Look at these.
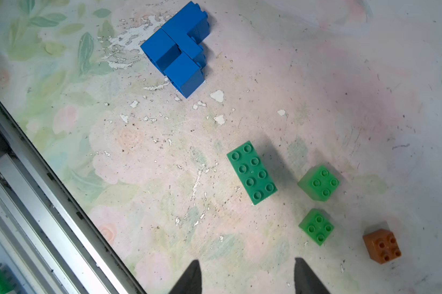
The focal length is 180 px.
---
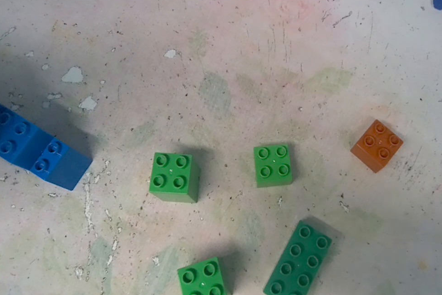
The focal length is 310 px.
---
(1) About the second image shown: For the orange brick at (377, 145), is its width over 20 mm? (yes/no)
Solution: yes
